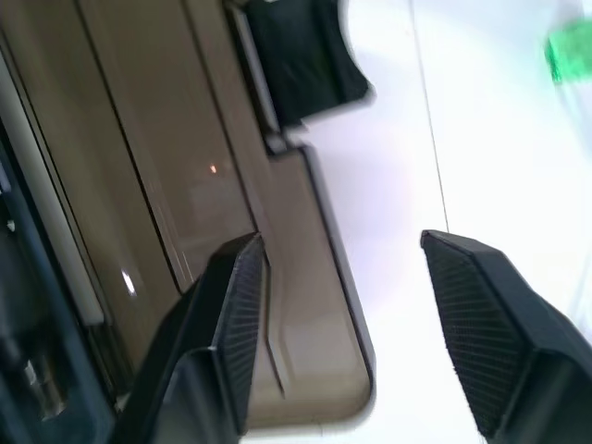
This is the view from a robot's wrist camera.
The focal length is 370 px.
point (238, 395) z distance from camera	7.0 centimeters
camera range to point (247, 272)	8.1 centimeters
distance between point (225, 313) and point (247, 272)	1.5 centimeters
